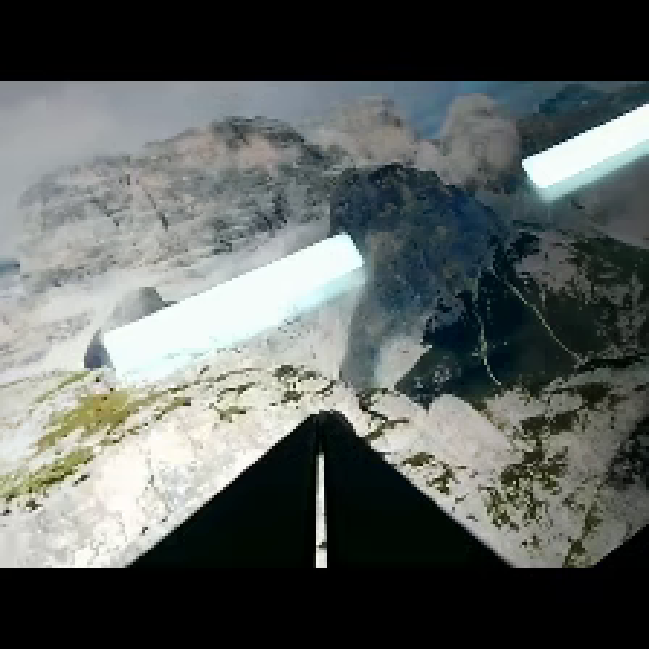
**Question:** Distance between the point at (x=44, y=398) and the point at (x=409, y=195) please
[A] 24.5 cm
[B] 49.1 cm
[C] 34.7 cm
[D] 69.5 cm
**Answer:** [C] 34.7 cm

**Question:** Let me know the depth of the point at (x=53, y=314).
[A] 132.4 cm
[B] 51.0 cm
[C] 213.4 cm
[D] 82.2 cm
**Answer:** [B] 51.0 cm

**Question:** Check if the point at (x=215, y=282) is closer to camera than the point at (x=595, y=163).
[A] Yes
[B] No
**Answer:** [A] Yes

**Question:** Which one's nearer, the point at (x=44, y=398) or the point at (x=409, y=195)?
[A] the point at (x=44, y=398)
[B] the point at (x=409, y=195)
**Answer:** [A] the point at (x=44, y=398)

